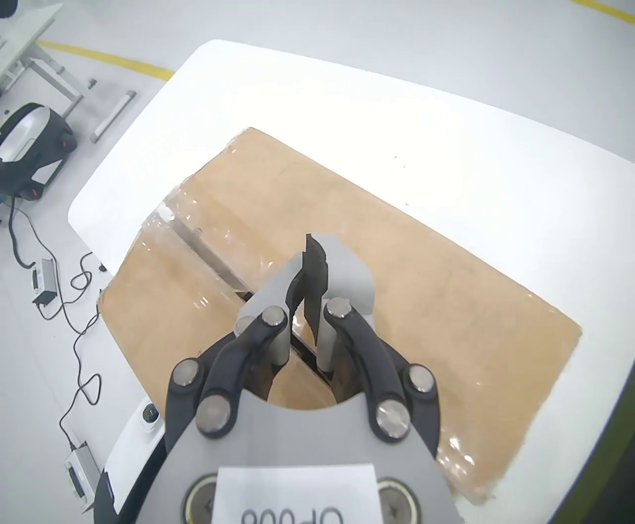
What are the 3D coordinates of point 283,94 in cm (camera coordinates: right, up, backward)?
(-4.5, 32.7, -46.7)

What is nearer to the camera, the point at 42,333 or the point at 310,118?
the point at 310,118

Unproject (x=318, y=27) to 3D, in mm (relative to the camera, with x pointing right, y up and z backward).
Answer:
(88, 1441, -1399)

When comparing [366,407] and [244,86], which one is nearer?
[366,407]

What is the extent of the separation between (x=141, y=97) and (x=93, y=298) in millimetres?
1464

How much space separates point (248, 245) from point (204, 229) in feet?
0.163

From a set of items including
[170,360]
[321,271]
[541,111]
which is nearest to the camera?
[321,271]

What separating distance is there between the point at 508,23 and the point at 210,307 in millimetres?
1943

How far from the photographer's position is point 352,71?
434 mm

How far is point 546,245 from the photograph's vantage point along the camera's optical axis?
281 millimetres

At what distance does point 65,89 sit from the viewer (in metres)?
1.784

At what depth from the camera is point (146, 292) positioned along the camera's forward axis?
0.216m

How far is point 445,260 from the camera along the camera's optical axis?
160 mm

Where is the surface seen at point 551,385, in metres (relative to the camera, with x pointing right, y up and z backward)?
(0.141, -0.073, -0.122)

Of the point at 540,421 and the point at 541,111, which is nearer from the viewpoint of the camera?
the point at 540,421

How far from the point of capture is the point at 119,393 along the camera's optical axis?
104.3cm

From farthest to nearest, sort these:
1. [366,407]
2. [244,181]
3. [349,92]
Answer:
[349,92] → [244,181] → [366,407]

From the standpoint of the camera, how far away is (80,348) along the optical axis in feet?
3.838

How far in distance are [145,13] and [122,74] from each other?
2.988ft

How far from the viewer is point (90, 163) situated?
1601mm

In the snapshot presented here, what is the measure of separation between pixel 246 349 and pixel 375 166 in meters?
0.370

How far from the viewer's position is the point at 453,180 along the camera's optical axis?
335mm

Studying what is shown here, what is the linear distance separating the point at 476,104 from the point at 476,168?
0.385 feet
